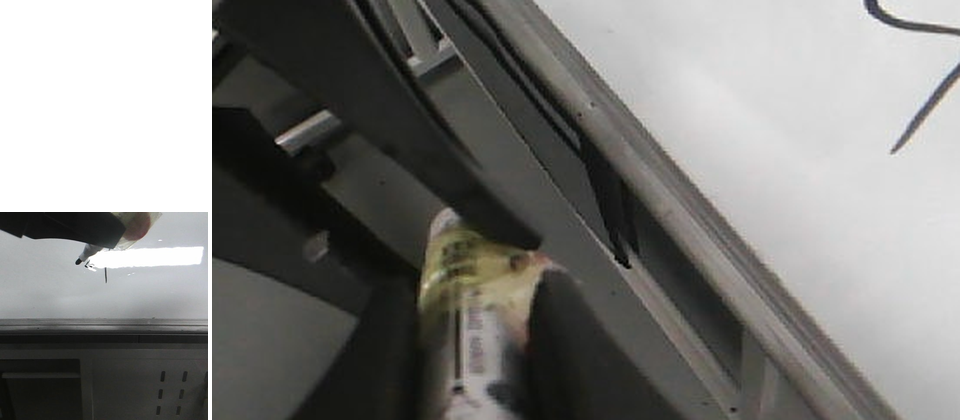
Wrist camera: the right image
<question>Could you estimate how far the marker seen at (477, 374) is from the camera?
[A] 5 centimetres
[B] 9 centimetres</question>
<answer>[B]</answer>
